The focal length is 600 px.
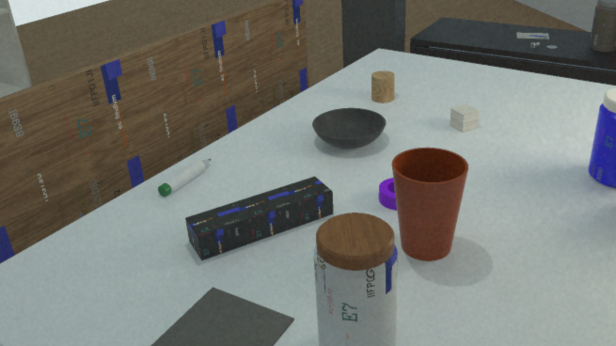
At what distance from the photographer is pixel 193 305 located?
0.66 meters

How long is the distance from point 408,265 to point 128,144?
64.8 centimetres

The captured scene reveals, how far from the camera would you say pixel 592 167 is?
2.708ft

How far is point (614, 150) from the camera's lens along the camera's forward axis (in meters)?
0.79

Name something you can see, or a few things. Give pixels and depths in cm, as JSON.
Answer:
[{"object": "cup", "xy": [428, 201], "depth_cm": 64.8}, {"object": "marker", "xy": [182, 178], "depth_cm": 87.1}, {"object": "box", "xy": [259, 217], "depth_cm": 73.5}, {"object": "bowl", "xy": [349, 127], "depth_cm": 100.4}]

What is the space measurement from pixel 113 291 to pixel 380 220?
13.12 inches

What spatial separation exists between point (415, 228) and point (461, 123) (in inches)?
14.06

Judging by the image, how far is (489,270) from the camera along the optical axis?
68.0cm

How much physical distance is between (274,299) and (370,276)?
0.623ft

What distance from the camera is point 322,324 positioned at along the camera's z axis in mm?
545

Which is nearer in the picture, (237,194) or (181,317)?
(181,317)

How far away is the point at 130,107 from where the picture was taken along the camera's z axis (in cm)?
110.9

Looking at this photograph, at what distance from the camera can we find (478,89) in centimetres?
113.6

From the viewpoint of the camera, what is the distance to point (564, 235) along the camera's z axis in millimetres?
728

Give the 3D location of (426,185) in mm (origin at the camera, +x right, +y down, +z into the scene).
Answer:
(125, 13, 636)

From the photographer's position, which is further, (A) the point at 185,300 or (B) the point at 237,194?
(B) the point at 237,194

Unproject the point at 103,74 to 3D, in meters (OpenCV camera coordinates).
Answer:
(-0.358, -0.172, 1.043)
